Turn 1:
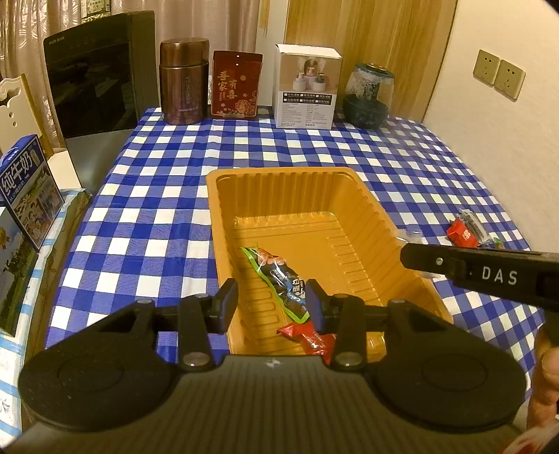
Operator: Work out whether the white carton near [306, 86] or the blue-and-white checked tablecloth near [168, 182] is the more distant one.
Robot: The white carton.
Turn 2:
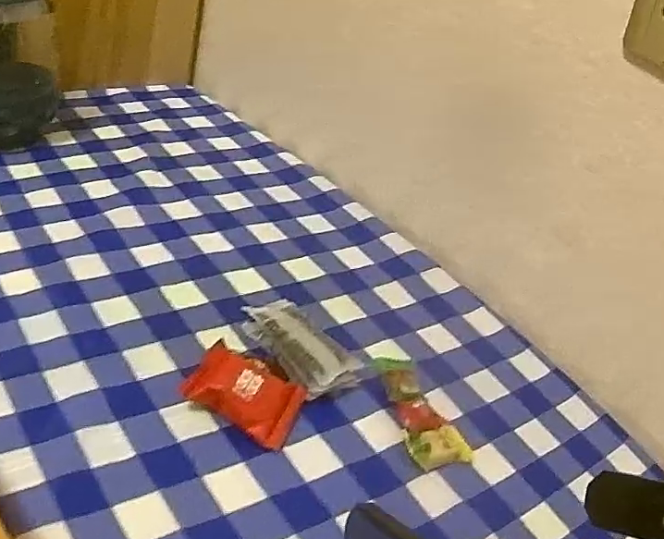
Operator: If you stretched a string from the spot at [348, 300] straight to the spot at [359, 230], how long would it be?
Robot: About 4.4 in.
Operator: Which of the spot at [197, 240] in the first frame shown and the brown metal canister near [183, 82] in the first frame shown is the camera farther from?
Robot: The brown metal canister near [183, 82] in the first frame shown.
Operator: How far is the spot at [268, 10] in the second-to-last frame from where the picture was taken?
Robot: About 27.2 in.
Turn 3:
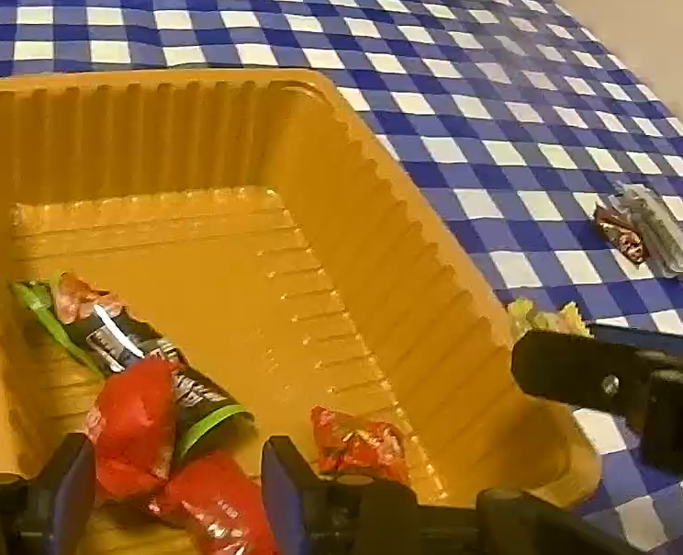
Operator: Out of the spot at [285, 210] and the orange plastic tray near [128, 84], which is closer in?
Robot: The orange plastic tray near [128, 84].
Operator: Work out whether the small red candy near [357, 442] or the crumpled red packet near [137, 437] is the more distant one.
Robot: The small red candy.
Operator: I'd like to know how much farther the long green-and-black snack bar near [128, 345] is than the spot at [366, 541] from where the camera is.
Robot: About 6.9 in.
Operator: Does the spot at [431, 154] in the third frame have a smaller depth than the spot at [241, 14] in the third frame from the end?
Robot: Yes.
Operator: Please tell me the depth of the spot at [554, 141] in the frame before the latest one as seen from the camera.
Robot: About 20.3 in.
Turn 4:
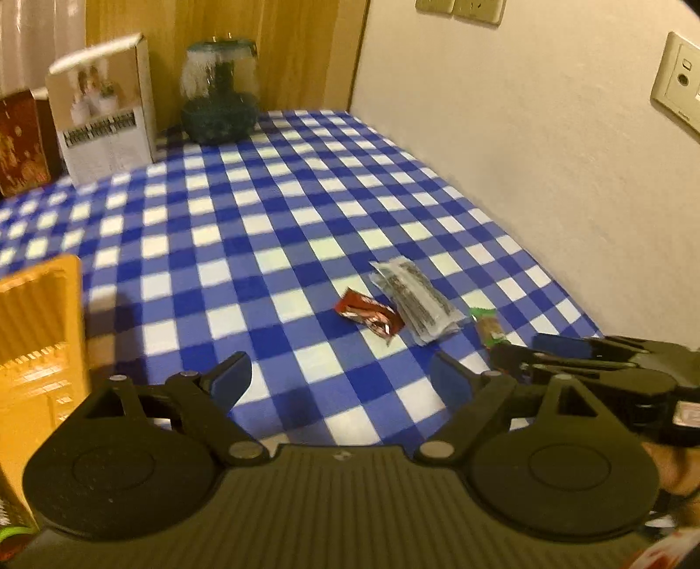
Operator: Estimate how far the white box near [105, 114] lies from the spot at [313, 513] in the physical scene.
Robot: About 18.2 in.
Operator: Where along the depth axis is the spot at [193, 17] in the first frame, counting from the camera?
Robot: About 40.9 in.
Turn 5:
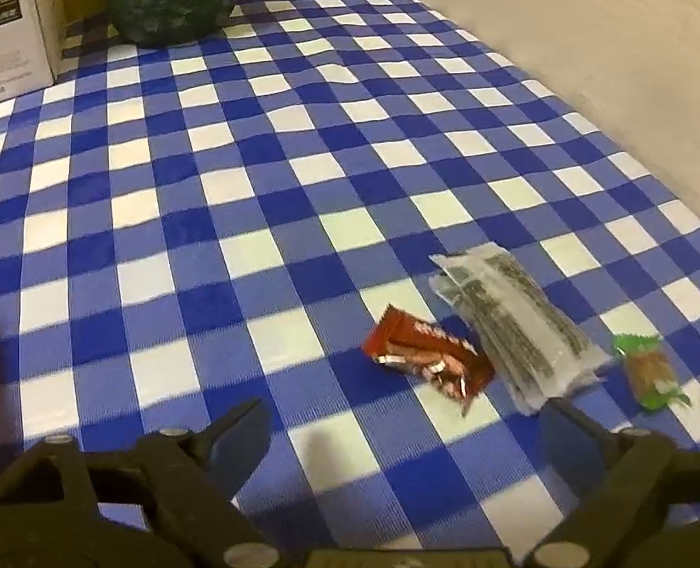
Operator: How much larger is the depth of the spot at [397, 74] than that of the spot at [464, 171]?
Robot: About 3.1 in.
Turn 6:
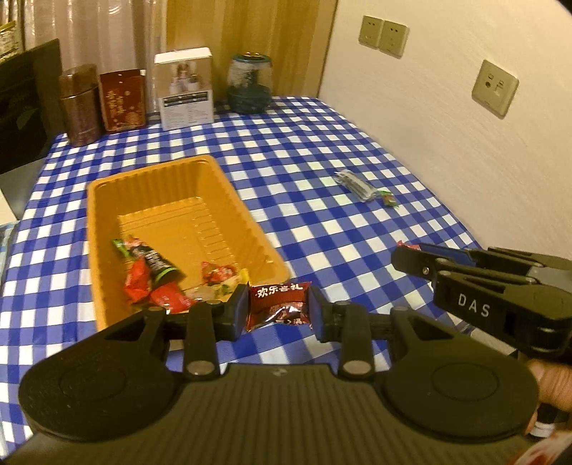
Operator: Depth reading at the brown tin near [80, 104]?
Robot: About 17.8 in.
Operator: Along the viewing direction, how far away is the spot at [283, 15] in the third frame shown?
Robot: About 21.5 in.
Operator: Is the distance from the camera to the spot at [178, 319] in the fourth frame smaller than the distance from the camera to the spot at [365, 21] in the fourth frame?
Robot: Yes.
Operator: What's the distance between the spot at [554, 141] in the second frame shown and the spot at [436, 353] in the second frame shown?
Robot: About 7.4 in.
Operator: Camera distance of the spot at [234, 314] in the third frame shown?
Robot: About 12.8 in.
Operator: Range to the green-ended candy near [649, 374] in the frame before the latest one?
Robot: About 8.3 in.
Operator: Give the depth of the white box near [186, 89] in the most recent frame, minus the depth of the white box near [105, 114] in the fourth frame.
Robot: 9.5 in.
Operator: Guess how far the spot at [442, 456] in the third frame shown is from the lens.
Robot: About 11.7 in.
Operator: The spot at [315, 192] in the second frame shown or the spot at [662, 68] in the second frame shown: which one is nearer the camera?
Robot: The spot at [662, 68] in the second frame shown.
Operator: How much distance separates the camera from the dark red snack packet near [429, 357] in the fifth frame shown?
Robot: About 8.3 in.
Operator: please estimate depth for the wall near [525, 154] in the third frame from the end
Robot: About 13.0 in.
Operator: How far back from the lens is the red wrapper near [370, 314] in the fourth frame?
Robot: About 9.8 in.
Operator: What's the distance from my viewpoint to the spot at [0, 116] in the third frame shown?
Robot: About 11.5 in.
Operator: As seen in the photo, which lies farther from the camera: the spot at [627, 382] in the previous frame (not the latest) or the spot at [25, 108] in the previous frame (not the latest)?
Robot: The spot at [25, 108] in the previous frame (not the latest).
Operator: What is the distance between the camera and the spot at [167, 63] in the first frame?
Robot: About 17.5 in.
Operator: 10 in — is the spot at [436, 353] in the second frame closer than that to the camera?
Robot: No.
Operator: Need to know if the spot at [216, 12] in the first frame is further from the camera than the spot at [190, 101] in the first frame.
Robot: Yes.
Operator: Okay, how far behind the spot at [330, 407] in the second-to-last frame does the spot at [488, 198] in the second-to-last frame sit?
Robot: About 3.9 in.
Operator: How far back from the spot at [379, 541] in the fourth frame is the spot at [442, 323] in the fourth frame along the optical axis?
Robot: About 8.0 in.
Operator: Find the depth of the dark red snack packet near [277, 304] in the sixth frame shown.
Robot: About 5.7 in.
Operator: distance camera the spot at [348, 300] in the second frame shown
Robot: About 21.4 in.
